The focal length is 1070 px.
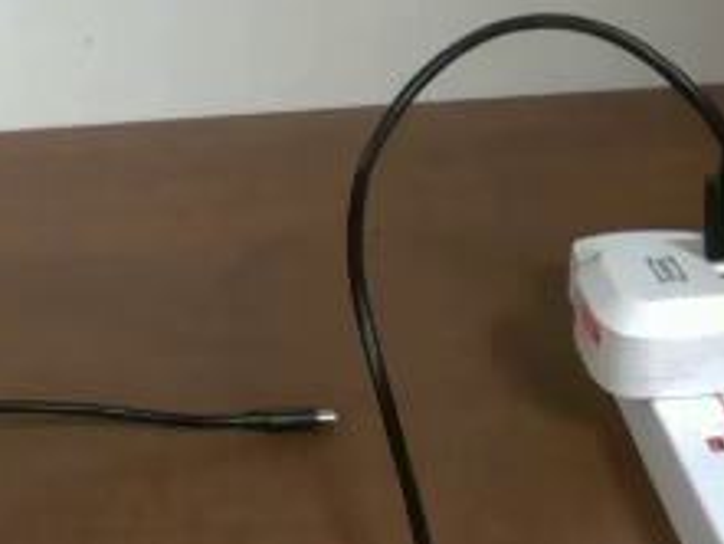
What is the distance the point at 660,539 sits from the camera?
0.342m

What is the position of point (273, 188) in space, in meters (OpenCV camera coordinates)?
(-0.046, -0.043, 0.542)

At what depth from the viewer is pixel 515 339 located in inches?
16.91

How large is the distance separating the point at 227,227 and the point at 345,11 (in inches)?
6.49

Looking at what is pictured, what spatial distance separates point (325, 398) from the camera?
0.398 m

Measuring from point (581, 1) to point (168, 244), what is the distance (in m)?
0.277

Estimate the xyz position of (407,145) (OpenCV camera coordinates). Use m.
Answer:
(0.022, -0.068, 0.581)

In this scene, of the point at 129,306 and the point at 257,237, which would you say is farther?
the point at 257,237

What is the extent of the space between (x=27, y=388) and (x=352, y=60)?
0.979ft

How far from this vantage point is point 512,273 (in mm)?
470

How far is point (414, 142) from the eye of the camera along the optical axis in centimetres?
58.5

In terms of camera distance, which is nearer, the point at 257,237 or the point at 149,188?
the point at 257,237

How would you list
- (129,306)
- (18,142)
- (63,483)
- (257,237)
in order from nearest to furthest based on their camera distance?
(63,483) < (129,306) < (257,237) < (18,142)

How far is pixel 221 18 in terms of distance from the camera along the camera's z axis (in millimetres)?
591

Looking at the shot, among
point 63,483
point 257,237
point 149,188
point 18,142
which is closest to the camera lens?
point 63,483

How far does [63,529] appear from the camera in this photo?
0.337 meters

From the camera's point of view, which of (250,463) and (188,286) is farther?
(188,286)

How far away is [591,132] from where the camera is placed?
0.593 metres

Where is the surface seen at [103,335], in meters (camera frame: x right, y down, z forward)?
(-0.107, 0.026, 0.430)

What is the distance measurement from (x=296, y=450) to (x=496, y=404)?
0.075 m

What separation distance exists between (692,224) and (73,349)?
279mm

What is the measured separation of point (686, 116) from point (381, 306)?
0.247m

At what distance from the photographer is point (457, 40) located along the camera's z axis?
616 millimetres
